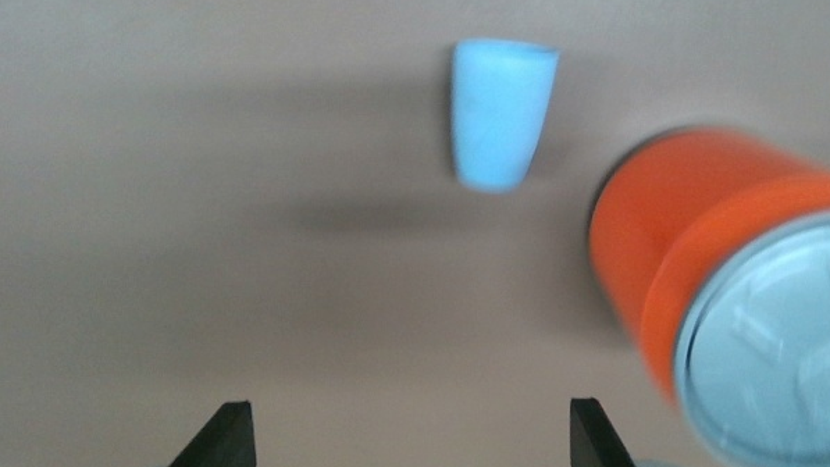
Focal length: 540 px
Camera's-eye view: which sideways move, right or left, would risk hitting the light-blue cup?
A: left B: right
B
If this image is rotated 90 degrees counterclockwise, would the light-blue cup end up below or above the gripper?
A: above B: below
A
